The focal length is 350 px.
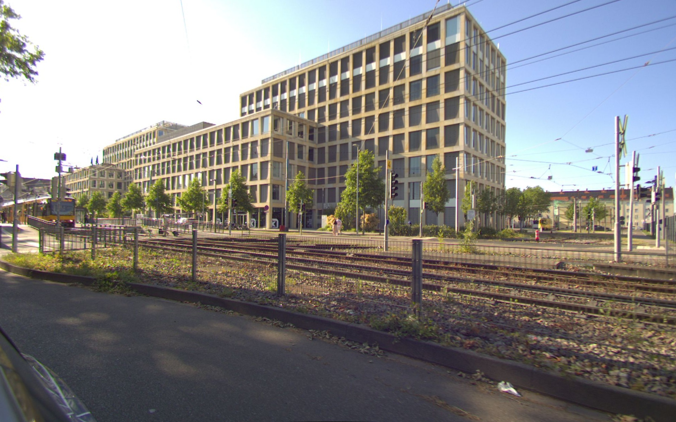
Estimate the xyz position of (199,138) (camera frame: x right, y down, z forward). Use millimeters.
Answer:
(-27743, -14479, 72854)

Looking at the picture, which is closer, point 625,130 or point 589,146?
point 625,130

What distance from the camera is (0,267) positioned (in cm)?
1012

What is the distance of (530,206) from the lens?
54343 mm

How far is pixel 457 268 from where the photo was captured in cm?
1028

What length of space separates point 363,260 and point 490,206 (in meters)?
34.4

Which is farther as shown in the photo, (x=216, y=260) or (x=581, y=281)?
(x=216, y=260)

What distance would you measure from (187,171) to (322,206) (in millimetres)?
31744

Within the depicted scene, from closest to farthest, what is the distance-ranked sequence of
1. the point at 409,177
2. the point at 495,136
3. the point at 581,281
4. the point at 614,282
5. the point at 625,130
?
the point at 614,282, the point at 581,281, the point at 625,130, the point at 409,177, the point at 495,136

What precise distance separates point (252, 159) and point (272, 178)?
5.70 meters

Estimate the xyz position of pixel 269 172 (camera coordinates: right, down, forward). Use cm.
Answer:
(-1019, -585, 5686)

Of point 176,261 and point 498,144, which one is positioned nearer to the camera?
point 176,261

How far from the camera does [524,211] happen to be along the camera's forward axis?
5456cm

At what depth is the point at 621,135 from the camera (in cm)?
1075

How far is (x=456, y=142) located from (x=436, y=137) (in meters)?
3.22

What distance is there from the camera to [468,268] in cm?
992

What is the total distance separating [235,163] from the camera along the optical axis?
6310cm

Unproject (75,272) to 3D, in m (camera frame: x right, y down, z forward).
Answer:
(-5.80, 1.38, 7.91)

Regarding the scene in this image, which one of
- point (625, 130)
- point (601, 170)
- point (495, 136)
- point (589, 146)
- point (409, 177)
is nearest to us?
point (625, 130)

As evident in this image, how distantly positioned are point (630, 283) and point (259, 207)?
54647mm

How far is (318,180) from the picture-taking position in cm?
6486

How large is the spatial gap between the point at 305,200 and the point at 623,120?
113 feet

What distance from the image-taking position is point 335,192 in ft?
203
